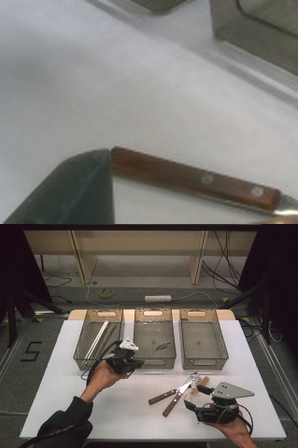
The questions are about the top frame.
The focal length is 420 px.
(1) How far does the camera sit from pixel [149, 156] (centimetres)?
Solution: ~23.3 centimetres
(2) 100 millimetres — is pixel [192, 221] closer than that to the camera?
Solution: no
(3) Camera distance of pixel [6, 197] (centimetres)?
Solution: ~24.4 centimetres
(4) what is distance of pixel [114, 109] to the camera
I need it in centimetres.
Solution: ~28.7 centimetres
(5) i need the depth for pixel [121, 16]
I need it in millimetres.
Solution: ~382 millimetres
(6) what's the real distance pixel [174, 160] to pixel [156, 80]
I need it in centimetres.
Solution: ~8.0 centimetres
